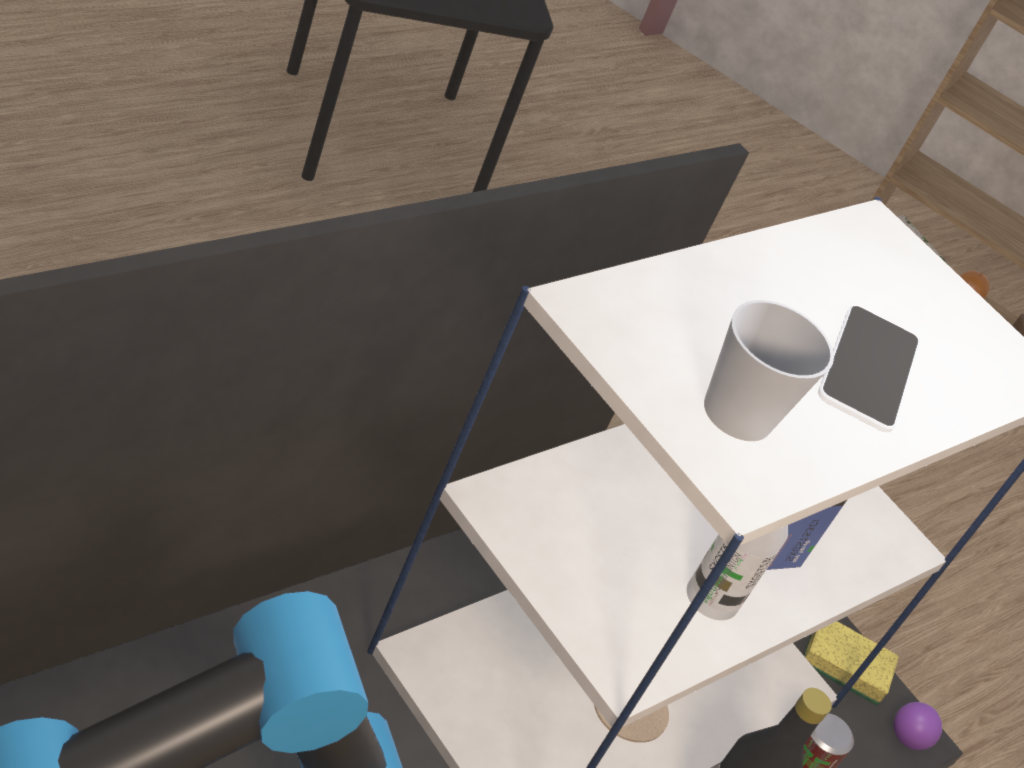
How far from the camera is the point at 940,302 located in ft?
5.255

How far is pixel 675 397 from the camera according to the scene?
1.368 meters

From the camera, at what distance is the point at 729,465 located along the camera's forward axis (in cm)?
132.8

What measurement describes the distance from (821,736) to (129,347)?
83.8 centimetres

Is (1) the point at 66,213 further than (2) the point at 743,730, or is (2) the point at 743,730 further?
(1) the point at 66,213

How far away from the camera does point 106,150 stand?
3.238 meters

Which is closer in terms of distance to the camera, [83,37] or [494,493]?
[494,493]

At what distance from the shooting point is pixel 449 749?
169.7 centimetres

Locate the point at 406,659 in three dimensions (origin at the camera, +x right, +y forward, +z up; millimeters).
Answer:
(-117, 1762, -305)

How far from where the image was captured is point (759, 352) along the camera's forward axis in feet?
4.515

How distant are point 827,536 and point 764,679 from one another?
27.4 centimetres

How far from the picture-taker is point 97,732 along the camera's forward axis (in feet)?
4.065

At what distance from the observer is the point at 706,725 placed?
1829 millimetres

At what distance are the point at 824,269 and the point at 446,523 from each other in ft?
2.874

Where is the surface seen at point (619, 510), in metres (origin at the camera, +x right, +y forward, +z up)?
(0.111, 1.640, -0.130)

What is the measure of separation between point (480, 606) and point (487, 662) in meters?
0.078

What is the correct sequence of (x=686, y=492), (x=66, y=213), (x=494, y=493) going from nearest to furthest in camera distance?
(x=686, y=492), (x=494, y=493), (x=66, y=213)

